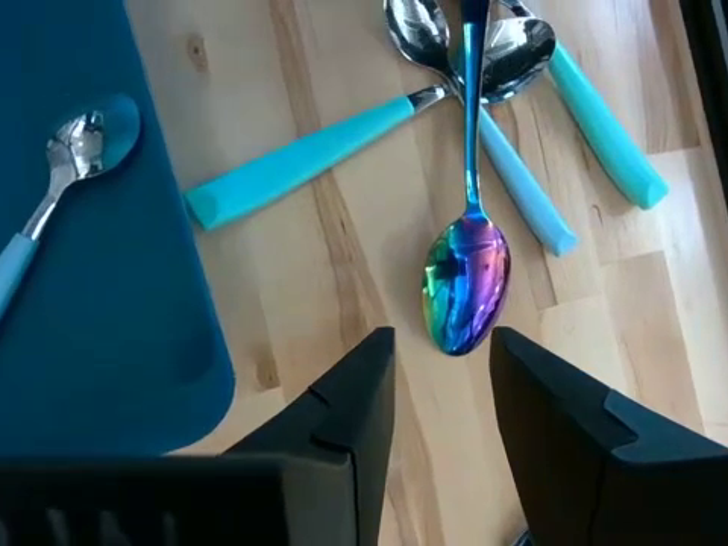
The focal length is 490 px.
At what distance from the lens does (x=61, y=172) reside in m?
0.208

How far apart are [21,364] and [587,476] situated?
22.0cm

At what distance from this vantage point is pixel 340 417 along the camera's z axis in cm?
6.6

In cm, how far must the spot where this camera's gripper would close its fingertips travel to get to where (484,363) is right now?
14.4

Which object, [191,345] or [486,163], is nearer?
[191,345]

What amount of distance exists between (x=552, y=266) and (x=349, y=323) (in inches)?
4.39

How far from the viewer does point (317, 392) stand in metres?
0.075

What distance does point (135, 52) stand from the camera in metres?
0.222

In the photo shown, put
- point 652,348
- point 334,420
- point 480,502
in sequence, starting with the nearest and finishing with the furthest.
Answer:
1. point 334,420
2. point 480,502
3. point 652,348

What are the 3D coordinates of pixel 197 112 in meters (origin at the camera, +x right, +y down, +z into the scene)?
(-0.073, -0.071, 0.226)

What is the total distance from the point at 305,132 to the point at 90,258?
0.106 m

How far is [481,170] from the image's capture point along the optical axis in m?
0.249

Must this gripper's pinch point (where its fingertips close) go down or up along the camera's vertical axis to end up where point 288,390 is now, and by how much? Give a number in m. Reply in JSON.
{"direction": "down", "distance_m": 0.034}

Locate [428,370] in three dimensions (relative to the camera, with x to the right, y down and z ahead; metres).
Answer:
(0.032, 0.047, 0.238)

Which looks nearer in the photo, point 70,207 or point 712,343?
point 70,207

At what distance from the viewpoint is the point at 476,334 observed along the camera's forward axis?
225 mm

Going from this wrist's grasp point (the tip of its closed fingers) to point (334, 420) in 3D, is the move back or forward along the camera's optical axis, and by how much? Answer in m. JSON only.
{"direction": "back", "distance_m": 0.042}

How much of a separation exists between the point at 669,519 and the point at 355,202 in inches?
7.96

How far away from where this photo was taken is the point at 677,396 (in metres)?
0.262

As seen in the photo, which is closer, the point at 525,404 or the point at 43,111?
the point at 525,404

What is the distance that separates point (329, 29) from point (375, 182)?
3.03 inches

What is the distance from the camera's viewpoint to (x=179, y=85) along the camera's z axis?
22.6 centimetres

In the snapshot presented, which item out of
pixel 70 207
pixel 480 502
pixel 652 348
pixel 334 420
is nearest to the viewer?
pixel 334 420

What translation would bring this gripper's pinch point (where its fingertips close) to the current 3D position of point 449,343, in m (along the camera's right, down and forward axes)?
(0.019, 0.014, 0.118)

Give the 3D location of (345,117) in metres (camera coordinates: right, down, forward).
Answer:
(-0.009, -0.074, 0.238)

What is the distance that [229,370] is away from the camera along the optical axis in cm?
22.2
